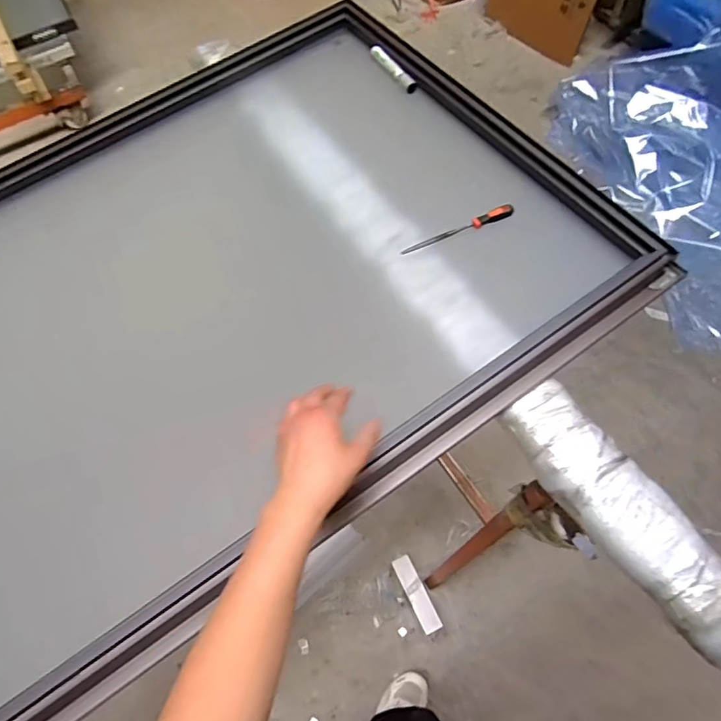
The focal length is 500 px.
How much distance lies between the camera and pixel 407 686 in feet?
3.80

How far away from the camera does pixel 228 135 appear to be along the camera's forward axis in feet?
3.00

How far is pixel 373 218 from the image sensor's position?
74.0cm

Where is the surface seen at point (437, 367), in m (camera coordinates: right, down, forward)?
(0.110, 0.010, 0.708)

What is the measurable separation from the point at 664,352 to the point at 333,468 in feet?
4.79

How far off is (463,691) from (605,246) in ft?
3.61

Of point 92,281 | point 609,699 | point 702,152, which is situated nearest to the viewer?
point 92,281

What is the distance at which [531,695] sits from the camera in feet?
3.90

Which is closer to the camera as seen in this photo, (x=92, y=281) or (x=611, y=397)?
(x=92, y=281)

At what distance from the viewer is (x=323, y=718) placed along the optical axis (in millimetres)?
1207

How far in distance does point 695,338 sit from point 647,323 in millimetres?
144

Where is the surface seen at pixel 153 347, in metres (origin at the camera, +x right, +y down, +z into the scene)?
(-0.483, -0.030, 1.171)

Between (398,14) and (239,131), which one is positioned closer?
(239,131)

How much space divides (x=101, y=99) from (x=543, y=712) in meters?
2.89

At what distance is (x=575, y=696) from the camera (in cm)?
117.6

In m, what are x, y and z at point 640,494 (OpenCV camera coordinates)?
(0.310, 0.149, 0.550)

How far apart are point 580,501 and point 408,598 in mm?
837

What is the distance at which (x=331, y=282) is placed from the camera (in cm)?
74.8

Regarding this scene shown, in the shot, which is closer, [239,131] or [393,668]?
[239,131]

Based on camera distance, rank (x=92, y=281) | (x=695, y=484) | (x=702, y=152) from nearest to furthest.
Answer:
(x=92, y=281), (x=695, y=484), (x=702, y=152)

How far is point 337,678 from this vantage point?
4.140ft

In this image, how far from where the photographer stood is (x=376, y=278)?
723 millimetres

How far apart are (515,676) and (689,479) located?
726mm
